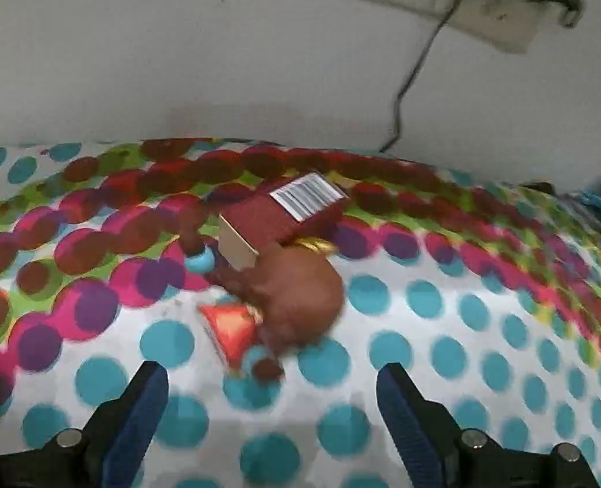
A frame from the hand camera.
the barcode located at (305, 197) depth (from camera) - 6.9 inches
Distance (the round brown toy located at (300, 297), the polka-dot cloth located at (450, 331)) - 3.9 inches
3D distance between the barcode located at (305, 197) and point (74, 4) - 7.1 inches
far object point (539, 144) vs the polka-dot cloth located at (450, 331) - point (539, 144)
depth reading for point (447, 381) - 6.4 inches
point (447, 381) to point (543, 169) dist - 10.4 inches
